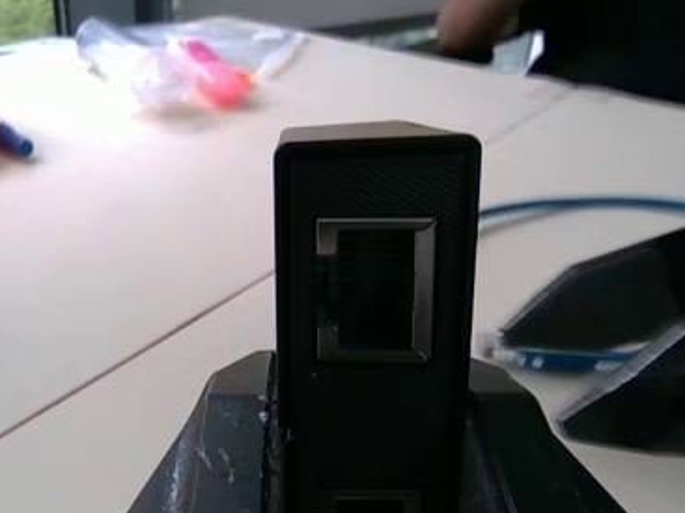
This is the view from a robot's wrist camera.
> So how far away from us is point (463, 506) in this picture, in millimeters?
Approx. 75 millimeters
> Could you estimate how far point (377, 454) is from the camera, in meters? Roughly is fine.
Approx. 0.08 meters
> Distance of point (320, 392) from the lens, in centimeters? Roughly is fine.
Approx. 8 centimeters
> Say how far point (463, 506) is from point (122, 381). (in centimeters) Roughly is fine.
Approx. 25 centimeters
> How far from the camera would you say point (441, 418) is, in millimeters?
Approx. 77 millimeters
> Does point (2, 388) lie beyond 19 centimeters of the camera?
Yes
